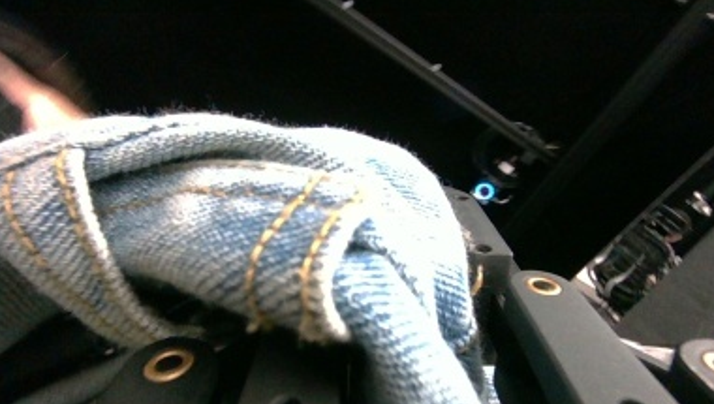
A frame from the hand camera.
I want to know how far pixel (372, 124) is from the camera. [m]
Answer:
1.227
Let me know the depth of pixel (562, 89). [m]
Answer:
1.145
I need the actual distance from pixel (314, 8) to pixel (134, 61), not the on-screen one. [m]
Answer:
0.526
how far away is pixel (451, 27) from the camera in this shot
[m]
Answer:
1.088
